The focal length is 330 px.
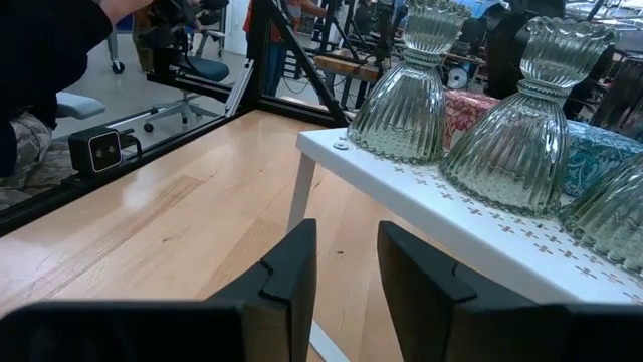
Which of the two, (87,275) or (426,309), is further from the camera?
(87,275)

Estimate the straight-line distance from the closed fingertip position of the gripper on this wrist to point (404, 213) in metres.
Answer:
0.057

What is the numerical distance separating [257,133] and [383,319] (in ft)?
1.466

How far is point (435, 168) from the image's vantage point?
19.4 cm

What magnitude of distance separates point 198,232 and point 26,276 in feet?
0.450

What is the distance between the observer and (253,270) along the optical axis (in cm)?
7.0

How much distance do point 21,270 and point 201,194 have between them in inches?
7.17

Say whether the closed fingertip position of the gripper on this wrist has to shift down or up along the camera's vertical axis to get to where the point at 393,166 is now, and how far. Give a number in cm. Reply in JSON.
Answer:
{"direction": "up", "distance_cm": 2.6}

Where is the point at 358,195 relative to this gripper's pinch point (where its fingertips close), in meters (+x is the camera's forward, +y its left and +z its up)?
(0.375, -0.046, -0.004)

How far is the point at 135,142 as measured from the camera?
0.449 metres

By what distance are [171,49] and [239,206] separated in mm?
591

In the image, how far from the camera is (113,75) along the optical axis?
3.594 metres

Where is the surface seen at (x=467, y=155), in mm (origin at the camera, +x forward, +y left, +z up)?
(174, -79, 13)

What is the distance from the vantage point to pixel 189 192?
40.7 cm

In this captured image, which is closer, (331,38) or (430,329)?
(430,329)

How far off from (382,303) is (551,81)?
0.225 m

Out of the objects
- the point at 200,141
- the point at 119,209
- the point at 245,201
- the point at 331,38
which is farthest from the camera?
the point at 331,38

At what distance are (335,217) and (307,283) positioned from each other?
1.111 ft

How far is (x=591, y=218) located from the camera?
0.475 feet

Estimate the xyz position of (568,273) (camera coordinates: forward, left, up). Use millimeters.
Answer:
(123, -95, -35)

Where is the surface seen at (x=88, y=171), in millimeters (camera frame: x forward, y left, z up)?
(375, 268, 10)

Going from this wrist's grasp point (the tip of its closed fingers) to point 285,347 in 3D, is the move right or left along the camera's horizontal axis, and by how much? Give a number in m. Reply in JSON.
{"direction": "left", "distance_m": 0.017}

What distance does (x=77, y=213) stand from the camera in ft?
1.093

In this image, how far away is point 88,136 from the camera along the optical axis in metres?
0.366

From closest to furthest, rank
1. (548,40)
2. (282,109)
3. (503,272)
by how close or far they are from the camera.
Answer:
(503,272) < (548,40) < (282,109)

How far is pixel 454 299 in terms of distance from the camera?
59mm

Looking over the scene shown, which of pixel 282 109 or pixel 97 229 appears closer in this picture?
pixel 97 229
